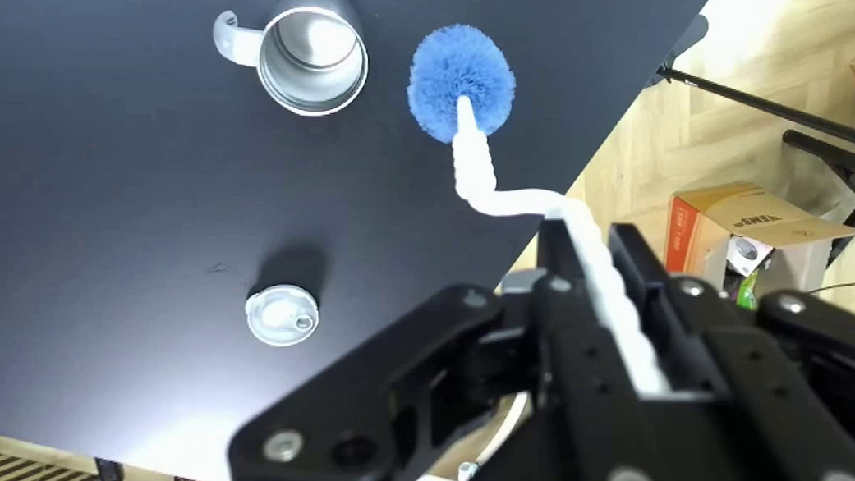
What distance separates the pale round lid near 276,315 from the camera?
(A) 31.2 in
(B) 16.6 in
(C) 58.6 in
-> A
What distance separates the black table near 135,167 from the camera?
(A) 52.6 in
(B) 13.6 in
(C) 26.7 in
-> C
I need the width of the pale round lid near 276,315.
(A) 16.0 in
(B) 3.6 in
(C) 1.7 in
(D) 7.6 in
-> B
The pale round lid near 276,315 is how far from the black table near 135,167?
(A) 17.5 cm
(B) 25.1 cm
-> B
